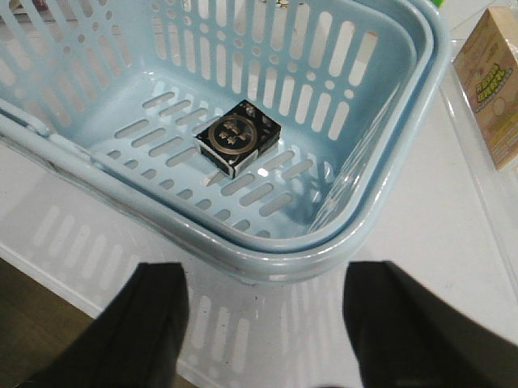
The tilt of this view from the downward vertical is 27°.
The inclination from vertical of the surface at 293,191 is 89°.
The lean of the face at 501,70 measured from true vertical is 1°.
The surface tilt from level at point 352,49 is 86°.
